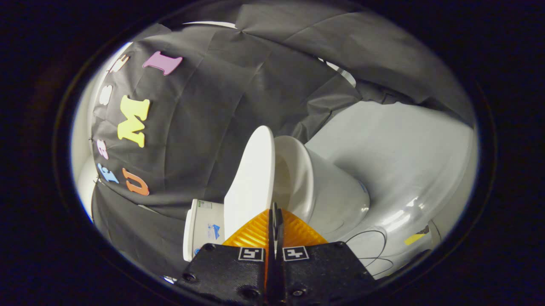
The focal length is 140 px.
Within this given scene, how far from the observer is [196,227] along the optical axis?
385mm

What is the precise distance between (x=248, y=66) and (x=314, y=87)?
1.476 ft

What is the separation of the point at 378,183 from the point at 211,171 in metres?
1.092

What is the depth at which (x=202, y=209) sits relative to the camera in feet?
1.586

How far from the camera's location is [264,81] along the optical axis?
73.9 centimetres

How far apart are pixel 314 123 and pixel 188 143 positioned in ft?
2.980

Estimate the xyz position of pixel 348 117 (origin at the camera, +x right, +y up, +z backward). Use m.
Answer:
(0.448, 0.263, -0.735)

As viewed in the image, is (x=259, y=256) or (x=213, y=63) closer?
(x=259, y=256)

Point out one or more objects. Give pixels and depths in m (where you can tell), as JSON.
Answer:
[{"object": "white ceramic toilet bowl", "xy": [336, 195]}, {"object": "white cistern", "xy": [204, 227], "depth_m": 0.403}, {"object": "white oval plastic toilet lid", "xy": [251, 182]}]

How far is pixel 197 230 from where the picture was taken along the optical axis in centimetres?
37.2

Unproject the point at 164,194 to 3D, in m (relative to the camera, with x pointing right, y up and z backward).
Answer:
(-1.063, -0.430, -0.909)

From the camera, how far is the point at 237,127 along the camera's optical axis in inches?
35.21

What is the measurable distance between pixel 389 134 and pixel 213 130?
1.010 meters

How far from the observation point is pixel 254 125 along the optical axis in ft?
3.041

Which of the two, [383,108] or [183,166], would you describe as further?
[183,166]

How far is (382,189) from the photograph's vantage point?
0.409 metres

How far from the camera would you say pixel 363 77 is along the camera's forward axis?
43.1 centimetres

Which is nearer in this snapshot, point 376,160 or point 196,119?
point 376,160
